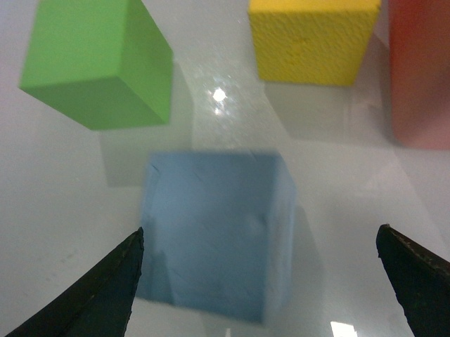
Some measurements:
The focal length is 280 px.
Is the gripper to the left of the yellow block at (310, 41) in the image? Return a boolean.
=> true
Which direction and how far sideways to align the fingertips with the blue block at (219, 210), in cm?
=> The left-right offset of the blue block at (219, 210) with respect to the end effector is 1.0 cm to the left.
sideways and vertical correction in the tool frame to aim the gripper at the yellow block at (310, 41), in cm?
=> To line the gripper up with the yellow block at (310, 41) in its own frame, it should move 3.6 cm to the right and 5.6 cm up.
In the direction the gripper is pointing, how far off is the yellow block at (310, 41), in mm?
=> Depth-wise, along the approach, the yellow block at (310, 41) lies in front of the fingers by 85 mm.
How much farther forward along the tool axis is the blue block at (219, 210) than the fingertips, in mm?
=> The fingertips would come level with the blue block at (219, 210) after a forward move of 10 mm.
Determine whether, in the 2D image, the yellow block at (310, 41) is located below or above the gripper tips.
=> The yellow block at (310, 41) appears above the gripper tips in the 2D image.
